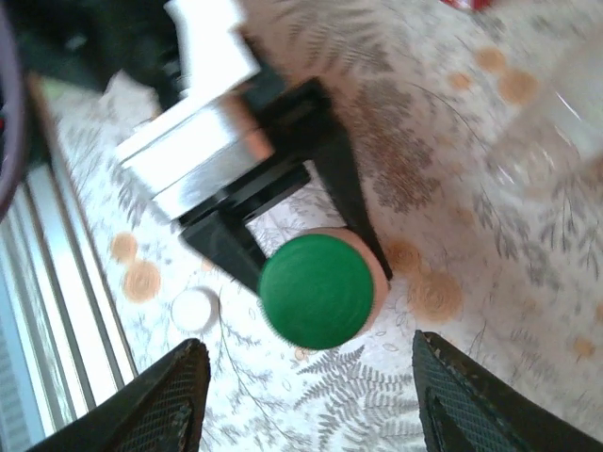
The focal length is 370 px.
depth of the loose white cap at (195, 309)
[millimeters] 322
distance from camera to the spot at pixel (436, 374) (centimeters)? 7.8
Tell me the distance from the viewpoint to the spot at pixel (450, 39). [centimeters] 37.2
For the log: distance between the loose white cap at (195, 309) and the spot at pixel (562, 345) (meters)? 0.307
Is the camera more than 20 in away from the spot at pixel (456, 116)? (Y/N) N.
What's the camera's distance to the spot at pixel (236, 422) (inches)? 12.0
